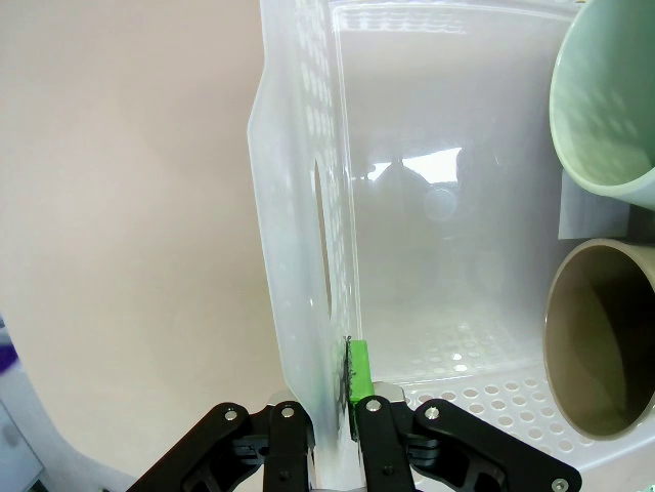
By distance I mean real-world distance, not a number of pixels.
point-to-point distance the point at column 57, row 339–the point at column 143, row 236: 17.8 centimeters
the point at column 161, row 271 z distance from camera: 23.1 centimeters
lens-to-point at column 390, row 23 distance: 15.5 centimeters
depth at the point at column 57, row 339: 28.4 centimeters
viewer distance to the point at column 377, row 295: 20.1 centimeters
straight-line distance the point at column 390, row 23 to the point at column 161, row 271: 20.3 centimeters
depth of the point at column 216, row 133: 19.3 centimeters
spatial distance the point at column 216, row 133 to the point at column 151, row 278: 11.0 centimeters
